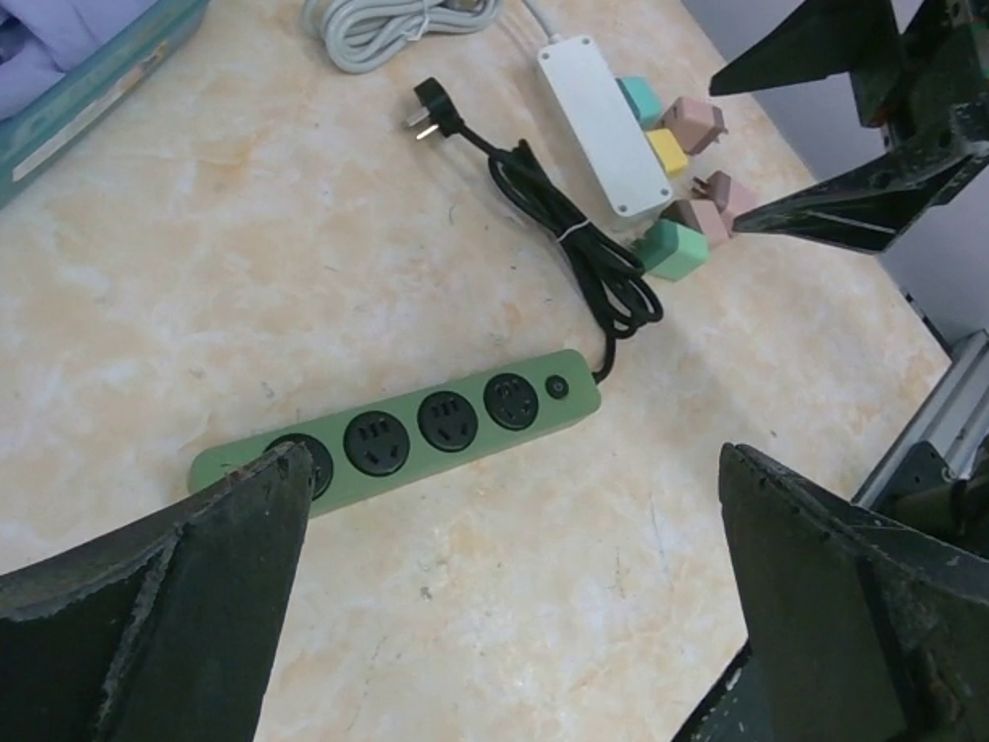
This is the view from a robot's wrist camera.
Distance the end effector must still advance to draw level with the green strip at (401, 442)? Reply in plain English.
13.7 centimetres or so.
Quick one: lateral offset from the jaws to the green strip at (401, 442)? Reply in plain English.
It's 6.2 centimetres left.
